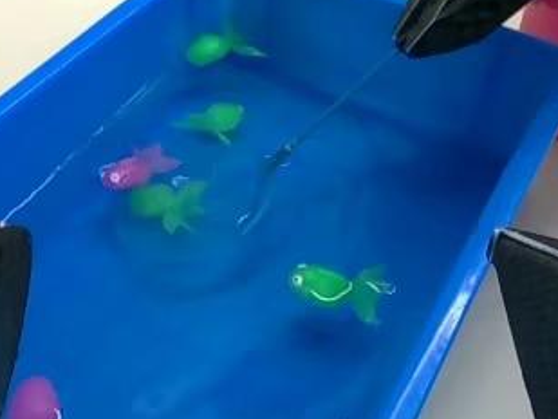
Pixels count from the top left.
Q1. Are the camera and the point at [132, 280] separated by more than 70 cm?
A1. Nope

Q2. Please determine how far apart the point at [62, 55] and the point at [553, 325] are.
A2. 25.0 cm

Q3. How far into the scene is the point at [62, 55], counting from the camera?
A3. 29.0 cm

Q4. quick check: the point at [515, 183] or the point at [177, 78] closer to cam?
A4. The point at [515, 183]

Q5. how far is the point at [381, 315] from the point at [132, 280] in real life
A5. 10.1 cm

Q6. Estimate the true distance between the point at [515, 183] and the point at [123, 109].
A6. 18.6 cm

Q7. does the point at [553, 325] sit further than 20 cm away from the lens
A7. Nope

